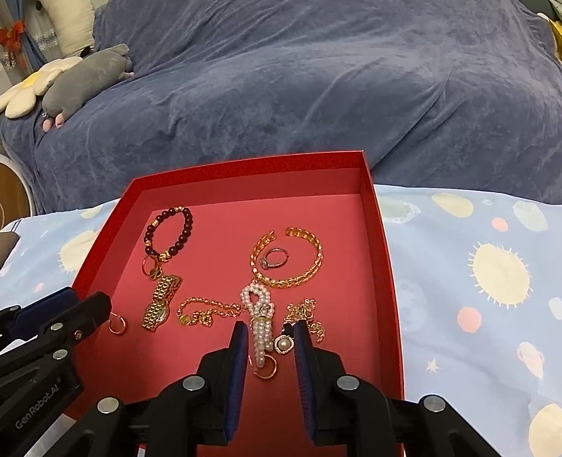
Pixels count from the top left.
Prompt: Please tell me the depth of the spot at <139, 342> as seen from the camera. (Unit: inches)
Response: 7.8 inches

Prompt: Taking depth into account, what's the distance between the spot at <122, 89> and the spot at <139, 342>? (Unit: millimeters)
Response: 976 millimeters

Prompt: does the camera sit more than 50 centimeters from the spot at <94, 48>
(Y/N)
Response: Y

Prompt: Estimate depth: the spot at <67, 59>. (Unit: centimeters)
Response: 88.1 centimeters

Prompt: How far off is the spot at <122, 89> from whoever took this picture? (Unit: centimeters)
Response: 82.3 centimeters

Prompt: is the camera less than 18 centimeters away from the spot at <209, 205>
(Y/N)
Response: N

